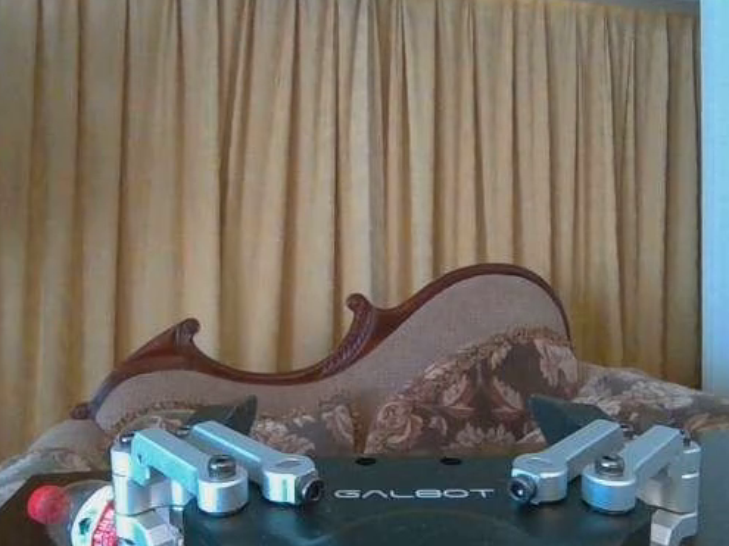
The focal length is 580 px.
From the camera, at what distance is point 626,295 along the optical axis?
111.70 inches

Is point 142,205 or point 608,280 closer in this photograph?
point 142,205

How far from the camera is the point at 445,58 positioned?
2.623 meters

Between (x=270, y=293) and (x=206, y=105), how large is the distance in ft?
2.653

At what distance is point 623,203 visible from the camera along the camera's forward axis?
283.2 centimetres

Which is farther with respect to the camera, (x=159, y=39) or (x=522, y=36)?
(x=522, y=36)

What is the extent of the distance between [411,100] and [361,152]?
34.4 cm

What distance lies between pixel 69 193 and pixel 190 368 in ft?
3.107

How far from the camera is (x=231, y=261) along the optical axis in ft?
7.854

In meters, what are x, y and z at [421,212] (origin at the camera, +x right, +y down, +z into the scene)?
(0.255, -0.268, 2.581)

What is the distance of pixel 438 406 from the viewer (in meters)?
1.730

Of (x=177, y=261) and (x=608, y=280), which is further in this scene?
(x=608, y=280)

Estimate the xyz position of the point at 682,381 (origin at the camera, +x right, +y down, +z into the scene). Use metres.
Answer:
(1.582, 0.542, 2.867)

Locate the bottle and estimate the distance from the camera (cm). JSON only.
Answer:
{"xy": [77, 518], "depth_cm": 48.2}

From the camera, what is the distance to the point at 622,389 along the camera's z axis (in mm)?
1721

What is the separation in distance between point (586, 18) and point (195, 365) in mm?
2415

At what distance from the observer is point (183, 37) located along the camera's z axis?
2.341 meters

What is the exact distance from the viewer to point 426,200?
258.5 centimetres
